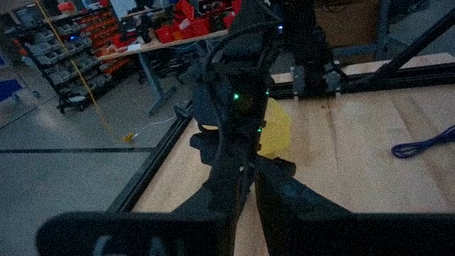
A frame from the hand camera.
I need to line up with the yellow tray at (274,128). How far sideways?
83 millimetres right.
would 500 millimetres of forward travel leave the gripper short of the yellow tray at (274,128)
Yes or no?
No.
